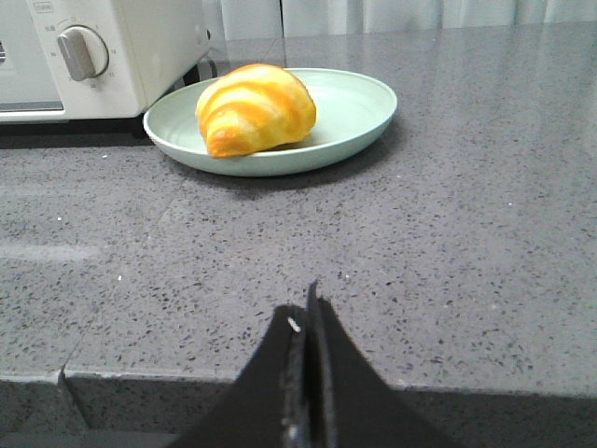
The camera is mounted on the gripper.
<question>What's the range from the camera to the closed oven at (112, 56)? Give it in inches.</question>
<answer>Its depth is about 13.2 in.</answer>
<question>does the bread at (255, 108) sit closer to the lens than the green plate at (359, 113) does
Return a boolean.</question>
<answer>true</answer>
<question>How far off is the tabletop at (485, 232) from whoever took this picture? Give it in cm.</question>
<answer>Looks like 24.7 cm.</answer>
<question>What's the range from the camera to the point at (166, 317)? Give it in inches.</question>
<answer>Roughly 8.2 in from the viewpoint.</answer>
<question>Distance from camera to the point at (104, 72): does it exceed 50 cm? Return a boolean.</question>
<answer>false</answer>
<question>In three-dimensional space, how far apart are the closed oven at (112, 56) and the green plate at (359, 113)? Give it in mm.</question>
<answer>Around 195 mm.</answer>
